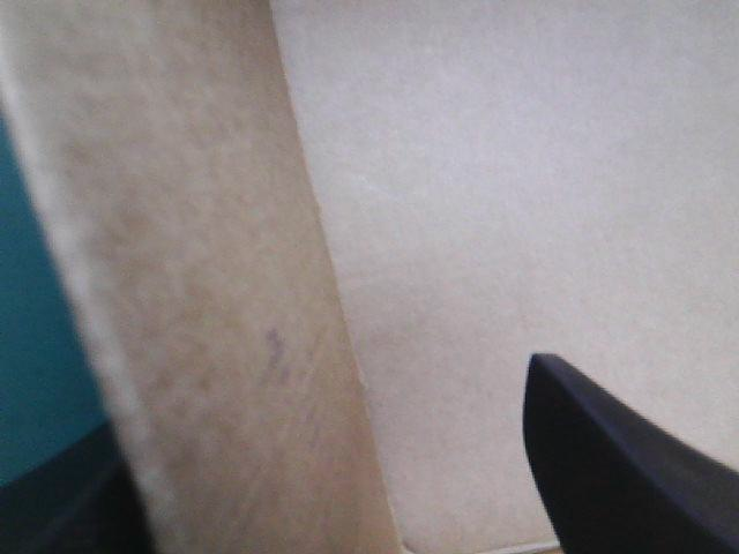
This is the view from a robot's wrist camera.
Which is nearest the camera out of pixel (696, 515) and pixel (535, 459)?
Pixel (696, 515).
Depth-wise, pixel (559, 454) or pixel (73, 533): which comes first?
Pixel (73, 533).
Now find how far pixel (73, 533) is from pixel (579, 448).
Roughly 7.4 cm.
Compute the depth of pixel (654, 486) in camera coordinates.
Roughly 7.2 cm.
Depth reading at pixel (101, 447)?
Roughly 8.3 cm.
If I'm looking through this camera, how far away is pixel (579, 448)?
Roughly 9.4 cm.
What's the distance between pixel (101, 447) and pixel (696, 515)?
Roughly 7.7 cm.
